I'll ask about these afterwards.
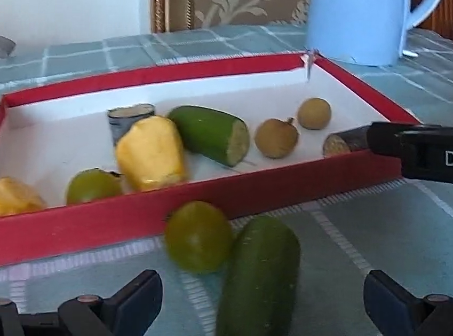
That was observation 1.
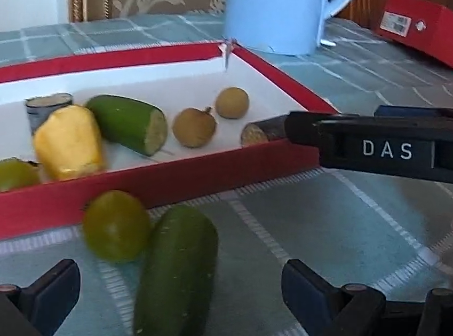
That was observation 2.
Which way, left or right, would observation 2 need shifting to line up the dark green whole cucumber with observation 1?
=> right
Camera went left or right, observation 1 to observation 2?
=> right
